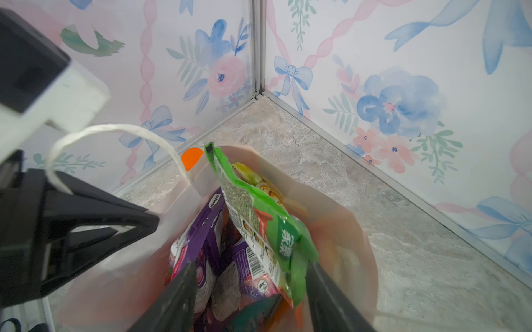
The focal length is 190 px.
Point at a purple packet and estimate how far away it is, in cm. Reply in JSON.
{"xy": [196, 247], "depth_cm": 19.3}
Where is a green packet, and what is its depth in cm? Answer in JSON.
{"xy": [276, 234], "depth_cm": 13.3}
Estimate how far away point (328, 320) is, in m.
0.07
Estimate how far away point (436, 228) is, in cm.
40.2
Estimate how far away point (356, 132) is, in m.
0.49
